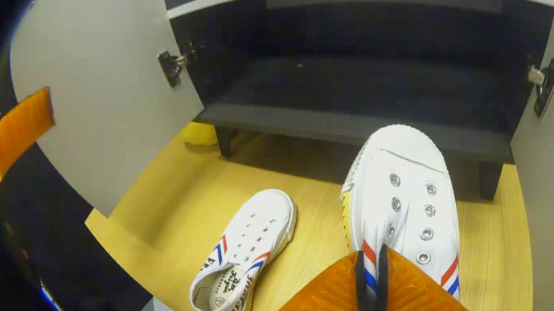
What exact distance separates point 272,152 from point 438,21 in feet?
1.298

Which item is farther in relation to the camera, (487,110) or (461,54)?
(461,54)

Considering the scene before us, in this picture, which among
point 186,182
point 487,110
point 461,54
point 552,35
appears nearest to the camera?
point 552,35

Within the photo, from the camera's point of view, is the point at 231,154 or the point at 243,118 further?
the point at 231,154

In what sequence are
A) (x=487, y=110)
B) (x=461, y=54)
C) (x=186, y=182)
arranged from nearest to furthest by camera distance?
1. (x=487, y=110)
2. (x=461, y=54)
3. (x=186, y=182)

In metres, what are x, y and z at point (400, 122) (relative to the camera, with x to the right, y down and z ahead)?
(0.142, -0.045, 0.272)

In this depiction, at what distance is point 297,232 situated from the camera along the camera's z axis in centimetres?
33.0

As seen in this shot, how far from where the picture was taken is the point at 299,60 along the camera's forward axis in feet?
1.503

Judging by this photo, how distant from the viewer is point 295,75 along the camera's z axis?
416 millimetres

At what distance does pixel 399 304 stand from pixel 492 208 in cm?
29.9

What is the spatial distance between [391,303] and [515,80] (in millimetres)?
293

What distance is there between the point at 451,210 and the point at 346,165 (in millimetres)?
262

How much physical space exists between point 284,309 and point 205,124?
0.438 meters

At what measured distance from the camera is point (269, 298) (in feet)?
0.888

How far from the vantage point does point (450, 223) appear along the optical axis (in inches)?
5.11

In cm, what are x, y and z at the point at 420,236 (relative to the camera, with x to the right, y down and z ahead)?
(8.4, 5.9, 13.1)

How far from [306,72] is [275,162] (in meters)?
0.181

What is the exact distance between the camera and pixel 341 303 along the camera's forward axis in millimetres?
87

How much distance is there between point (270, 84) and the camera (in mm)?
414

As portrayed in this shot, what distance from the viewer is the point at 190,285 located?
1.028ft

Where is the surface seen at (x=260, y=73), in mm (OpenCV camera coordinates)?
(-39, -168, 454)

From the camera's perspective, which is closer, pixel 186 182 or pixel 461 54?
pixel 461 54

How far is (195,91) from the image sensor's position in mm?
387
